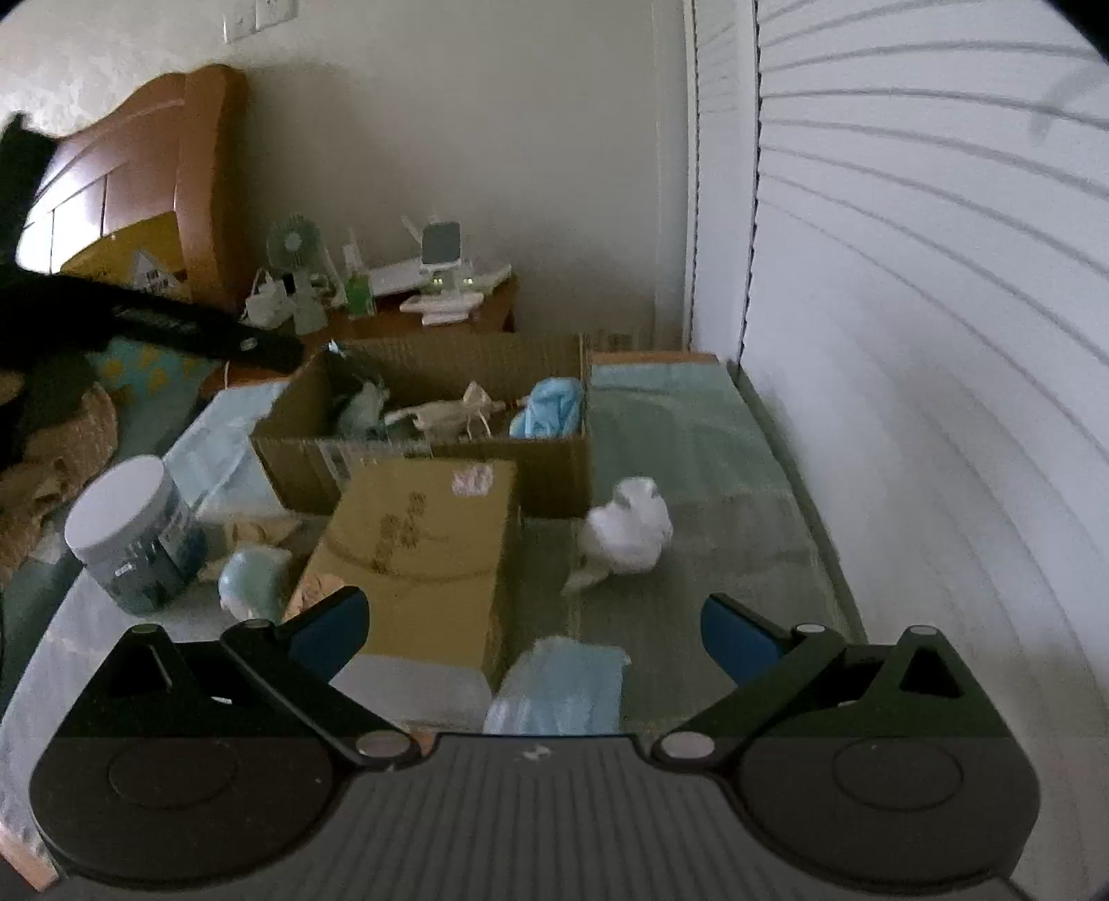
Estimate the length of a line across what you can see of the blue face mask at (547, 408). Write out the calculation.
Physical size ≈ 4.0 cm
Edge pixels: (522, 408), (582, 408)
Apparent size = 582 − 522 = 60 px
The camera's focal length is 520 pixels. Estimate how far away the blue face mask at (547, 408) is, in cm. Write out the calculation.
Distance = focal length × physical size / apparent size = 520 × 4.0 / 60 = 34.7 cm
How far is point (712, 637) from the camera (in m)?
0.122
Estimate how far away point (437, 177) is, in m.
0.843
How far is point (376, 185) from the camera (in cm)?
84.9
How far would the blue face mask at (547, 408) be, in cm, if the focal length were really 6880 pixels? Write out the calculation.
Distance = focal length × physical size / apparent size = 6880 × 4.0 / 60 = 458.7 cm
